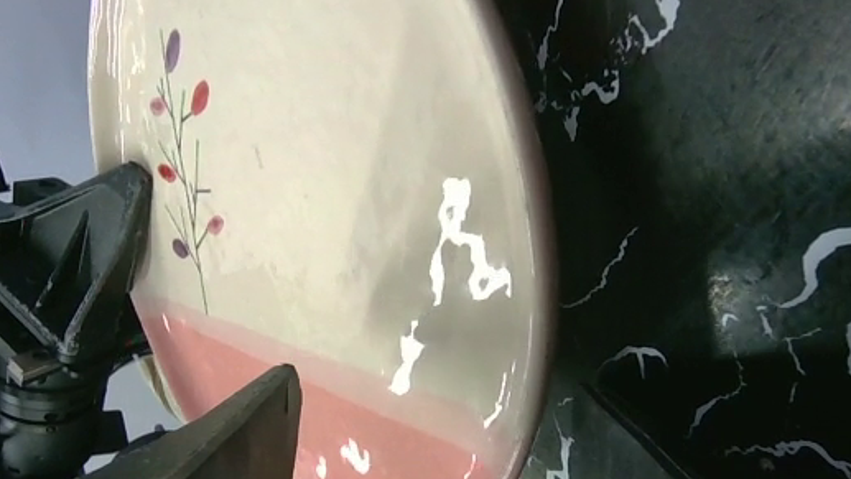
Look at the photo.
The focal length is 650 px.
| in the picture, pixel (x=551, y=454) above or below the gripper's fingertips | below |
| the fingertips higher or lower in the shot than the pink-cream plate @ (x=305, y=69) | lower |
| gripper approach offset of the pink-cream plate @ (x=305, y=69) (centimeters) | 6.1 |
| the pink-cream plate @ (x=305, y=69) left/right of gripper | left |
